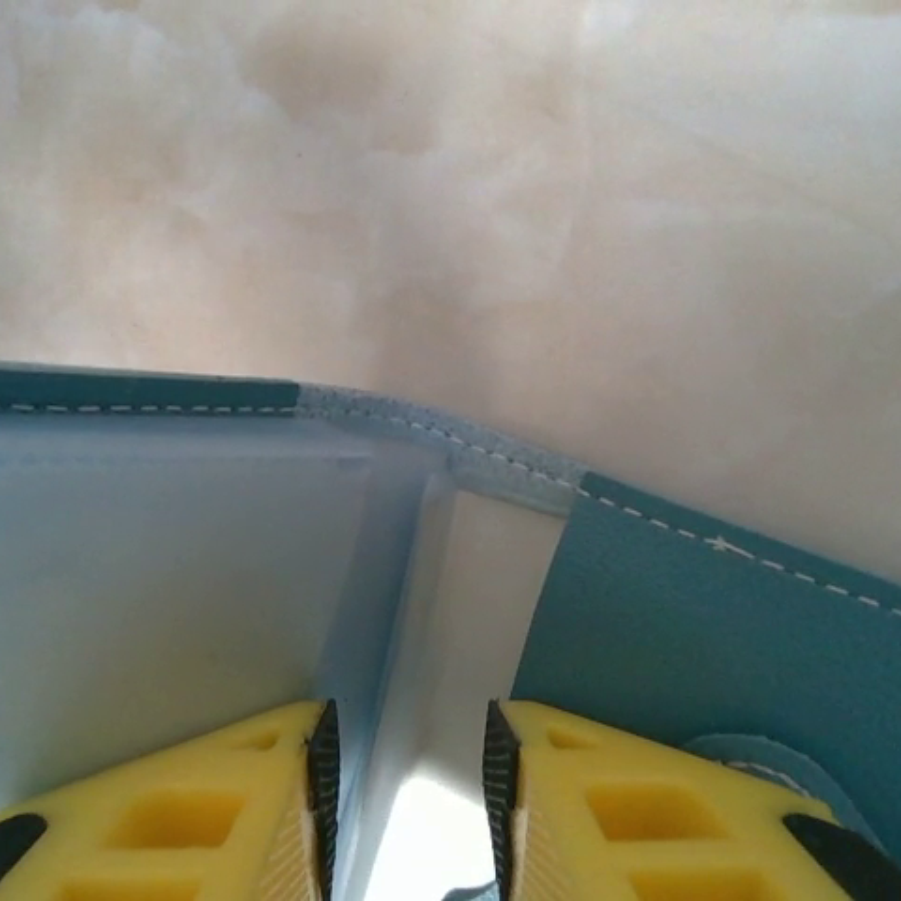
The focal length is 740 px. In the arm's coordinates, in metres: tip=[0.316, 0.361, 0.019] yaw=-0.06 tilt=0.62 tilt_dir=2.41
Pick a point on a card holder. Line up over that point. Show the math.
Card holder: pixel (749, 639)
Where the gripper would land: (446, 712)
Offset right in the picture ~ 0.038 m
Offset up in the picture ~ 0.018 m
Picture right, in the arm's axes = (cos(yaw), sin(yaw)) = (cos(-0.06), sin(-0.06)) = (0.998, -0.060)
Picture up, in the arm's axes = (-sin(yaw), cos(yaw)) = (0.060, 0.998)
Move = offset right * picture right + offset up * picture up = 0.038 * (0.998, -0.060) + 0.018 * (0.060, 0.998) = (0.039, 0.016) m
Target = tip + move = (0.316, 0.361) + (0.039, 0.016) = (0.355, 0.377) m
Length of the move = sqrt(0.039**2 + 0.016**2) = 0.042 m
Already lined up (within 0.02 m)? 0.042 >= 0.02, so no
